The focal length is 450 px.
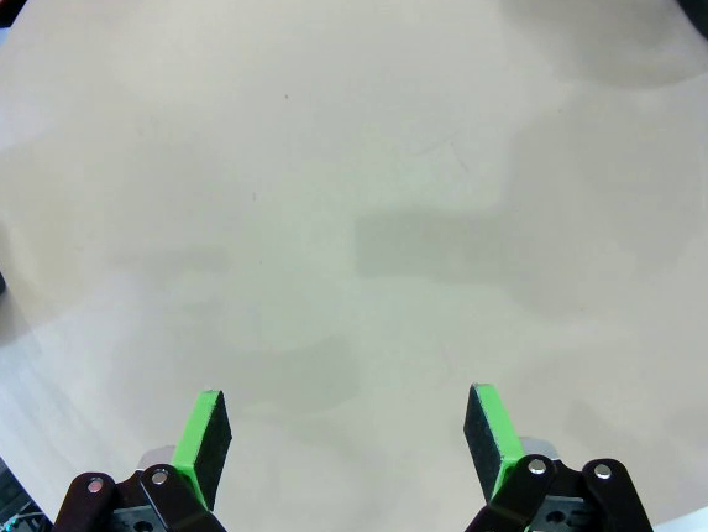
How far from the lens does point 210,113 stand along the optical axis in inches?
9.41

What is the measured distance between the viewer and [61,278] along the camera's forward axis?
0.34 m

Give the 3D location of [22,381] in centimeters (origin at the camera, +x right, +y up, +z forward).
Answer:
(-41.9, -14.6, 44.2)

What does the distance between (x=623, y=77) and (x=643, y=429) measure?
20.1cm

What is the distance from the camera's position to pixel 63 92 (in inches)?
10.56

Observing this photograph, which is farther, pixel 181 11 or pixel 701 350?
pixel 181 11

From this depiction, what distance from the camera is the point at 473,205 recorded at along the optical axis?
213 millimetres

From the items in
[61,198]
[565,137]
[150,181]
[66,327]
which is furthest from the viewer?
[66,327]

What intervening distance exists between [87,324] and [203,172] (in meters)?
0.20

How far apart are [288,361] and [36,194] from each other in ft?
0.87

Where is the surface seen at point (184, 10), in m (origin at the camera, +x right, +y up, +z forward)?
(-0.099, 0.151, 0.220)

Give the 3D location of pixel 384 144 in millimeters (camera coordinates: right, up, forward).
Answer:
(16, 60, 216)

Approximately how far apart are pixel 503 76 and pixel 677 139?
92 mm

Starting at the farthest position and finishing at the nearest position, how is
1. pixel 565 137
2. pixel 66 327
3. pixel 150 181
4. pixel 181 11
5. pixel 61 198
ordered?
pixel 66 327
pixel 61 198
pixel 150 181
pixel 181 11
pixel 565 137

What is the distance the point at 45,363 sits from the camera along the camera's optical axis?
401 mm

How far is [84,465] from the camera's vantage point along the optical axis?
18.12 inches

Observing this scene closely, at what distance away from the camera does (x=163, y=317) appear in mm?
307

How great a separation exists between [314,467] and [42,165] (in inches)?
12.88

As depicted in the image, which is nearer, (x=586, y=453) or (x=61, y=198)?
(x=586, y=453)

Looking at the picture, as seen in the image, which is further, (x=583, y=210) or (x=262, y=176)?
(x=262, y=176)

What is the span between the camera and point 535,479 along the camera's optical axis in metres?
0.08

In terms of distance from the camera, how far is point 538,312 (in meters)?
0.22

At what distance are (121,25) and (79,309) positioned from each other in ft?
0.79
